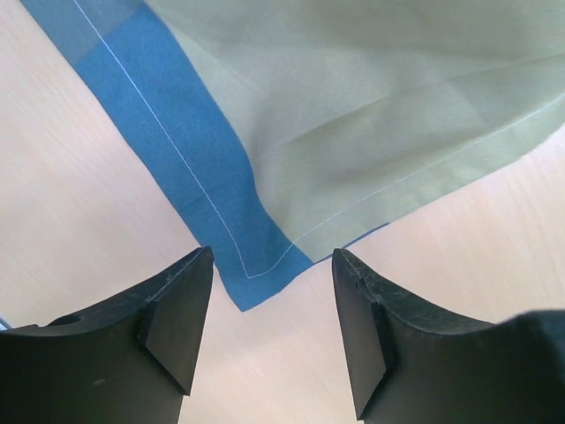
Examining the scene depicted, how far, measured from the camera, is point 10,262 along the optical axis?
0.709ft

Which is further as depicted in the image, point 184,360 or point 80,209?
point 80,209

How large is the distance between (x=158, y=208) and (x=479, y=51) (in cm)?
18.9

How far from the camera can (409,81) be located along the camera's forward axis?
17.4 centimetres

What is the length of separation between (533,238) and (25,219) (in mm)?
304

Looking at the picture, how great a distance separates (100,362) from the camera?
6.0 centimetres

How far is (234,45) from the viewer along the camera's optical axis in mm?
171

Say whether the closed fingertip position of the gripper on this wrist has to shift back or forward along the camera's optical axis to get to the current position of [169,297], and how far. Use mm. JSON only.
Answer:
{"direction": "back", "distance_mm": 54}

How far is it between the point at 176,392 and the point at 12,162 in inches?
6.90

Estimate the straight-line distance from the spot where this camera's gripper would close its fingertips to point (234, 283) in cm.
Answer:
7.9

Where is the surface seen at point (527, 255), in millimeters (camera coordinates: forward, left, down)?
(205, -145, 24)

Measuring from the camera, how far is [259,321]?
0.746 ft

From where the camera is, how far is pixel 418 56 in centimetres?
17.0

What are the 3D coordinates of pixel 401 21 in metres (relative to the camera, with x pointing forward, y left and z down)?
(0.165, -0.056, -0.094)

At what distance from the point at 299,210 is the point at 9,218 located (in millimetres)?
176

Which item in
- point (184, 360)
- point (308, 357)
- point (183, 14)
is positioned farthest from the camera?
point (308, 357)

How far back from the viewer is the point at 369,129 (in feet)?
0.601

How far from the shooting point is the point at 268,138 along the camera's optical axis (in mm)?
188

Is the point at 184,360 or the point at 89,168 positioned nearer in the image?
the point at 184,360

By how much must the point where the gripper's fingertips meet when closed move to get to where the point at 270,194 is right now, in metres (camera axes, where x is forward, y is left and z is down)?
(0.049, 0.003, -0.028)

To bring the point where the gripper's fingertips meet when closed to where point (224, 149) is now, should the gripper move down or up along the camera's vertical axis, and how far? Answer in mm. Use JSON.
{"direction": "up", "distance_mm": 52}

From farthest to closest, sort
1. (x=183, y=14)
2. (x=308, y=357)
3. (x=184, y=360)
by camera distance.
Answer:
(x=308, y=357) > (x=183, y=14) > (x=184, y=360)

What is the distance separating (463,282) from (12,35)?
0.284 metres

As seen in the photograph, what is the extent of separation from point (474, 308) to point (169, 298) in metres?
0.200

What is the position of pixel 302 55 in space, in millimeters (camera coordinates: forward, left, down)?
(173, -8, -81)

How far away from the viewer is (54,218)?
20.5 cm

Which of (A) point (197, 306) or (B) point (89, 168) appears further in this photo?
(B) point (89, 168)
